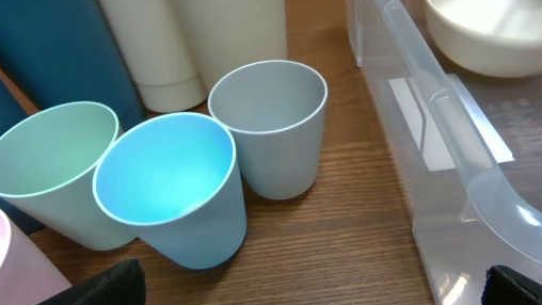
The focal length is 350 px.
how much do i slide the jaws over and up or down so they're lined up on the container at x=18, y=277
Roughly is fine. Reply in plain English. Go 137 mm left and 49 mm down.
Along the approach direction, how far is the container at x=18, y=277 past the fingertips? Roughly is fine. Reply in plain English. 46 mm.
